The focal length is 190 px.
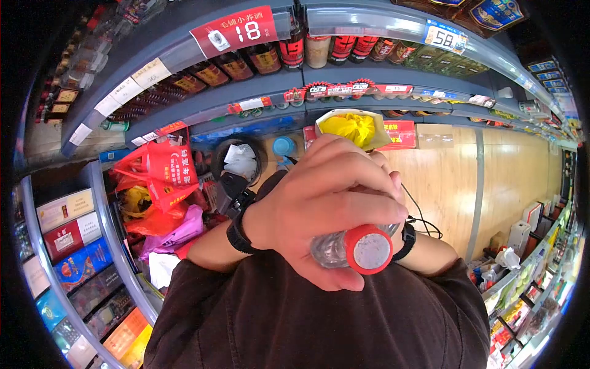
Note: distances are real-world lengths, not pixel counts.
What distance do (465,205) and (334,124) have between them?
1.814 m

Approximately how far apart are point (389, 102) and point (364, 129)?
27.6 centimetres

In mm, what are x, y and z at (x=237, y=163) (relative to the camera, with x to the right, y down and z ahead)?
(-443, -180, 1265)

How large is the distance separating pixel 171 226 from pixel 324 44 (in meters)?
0.858

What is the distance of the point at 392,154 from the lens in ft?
4.627

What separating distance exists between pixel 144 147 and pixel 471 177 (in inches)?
105.93

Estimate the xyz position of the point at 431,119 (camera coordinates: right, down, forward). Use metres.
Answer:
(1.061, -0.568, 1.199)

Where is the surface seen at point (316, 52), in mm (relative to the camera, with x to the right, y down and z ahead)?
(38, -343, 389)

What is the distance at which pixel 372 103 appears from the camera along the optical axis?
0.853m

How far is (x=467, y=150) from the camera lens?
1353 millimetres

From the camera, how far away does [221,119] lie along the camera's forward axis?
85.4 cm

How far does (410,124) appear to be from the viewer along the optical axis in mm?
1042

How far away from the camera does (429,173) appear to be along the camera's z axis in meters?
1.439

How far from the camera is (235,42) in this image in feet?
0.603

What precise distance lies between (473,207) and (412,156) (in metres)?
1.137

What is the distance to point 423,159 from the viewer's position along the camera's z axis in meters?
1.403

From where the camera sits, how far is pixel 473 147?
134.3cm

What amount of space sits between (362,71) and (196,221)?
2.902 ft
